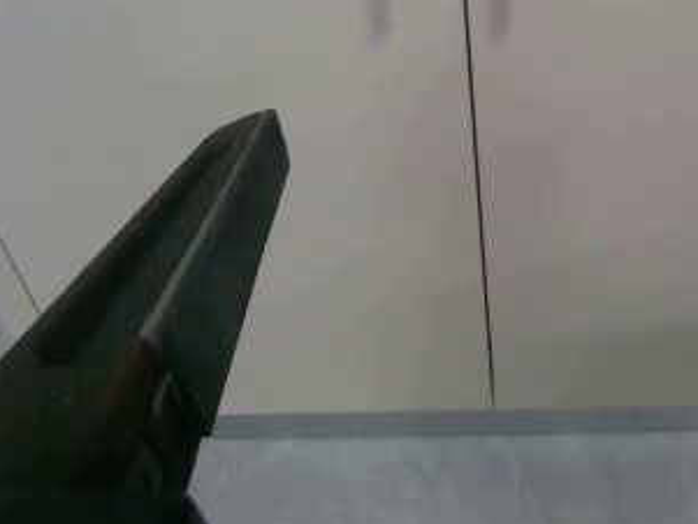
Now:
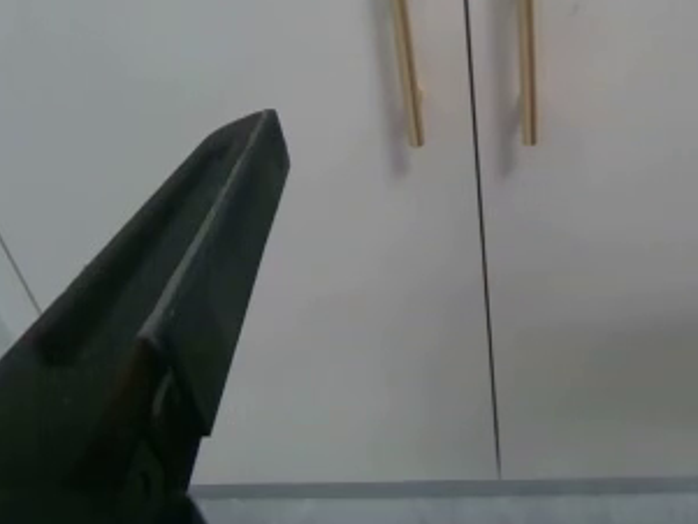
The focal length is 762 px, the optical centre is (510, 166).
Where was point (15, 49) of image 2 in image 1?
out of view
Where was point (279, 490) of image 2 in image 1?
[256, 427]
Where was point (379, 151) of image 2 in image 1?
[355, 4]
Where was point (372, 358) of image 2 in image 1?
[352, 262]
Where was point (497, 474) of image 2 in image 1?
[491, 403]
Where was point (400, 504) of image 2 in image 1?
[386, 443]
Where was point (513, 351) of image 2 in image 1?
[508, 254]
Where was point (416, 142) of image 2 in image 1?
out of view
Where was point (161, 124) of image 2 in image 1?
out of view
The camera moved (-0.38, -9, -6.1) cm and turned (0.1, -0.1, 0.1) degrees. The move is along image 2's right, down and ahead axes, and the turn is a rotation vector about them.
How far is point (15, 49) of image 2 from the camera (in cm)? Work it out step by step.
In image 1: out of view, so can't triangulate
Depth: about 49.0 cm
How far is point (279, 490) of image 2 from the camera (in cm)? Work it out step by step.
In image 1: (256, 427)
Lens distortion: small
Corrected for the turn = (256, 427) rotated by (-0.1, 0.1, -0.1) degrees = (258, 429)
Parallax in y = 429 - 490 = -61 px
Pixels from centre = 429 - 166 = 263 px
Depth = (focal length * move down - pixels from centre * move ahead) / parallax = (762 * (-9) - 263 * (-6.1)) / (-61) = (-6858 - (-1604.3)) / (-61) = -5253.7 / (-61) = 86.1 cm
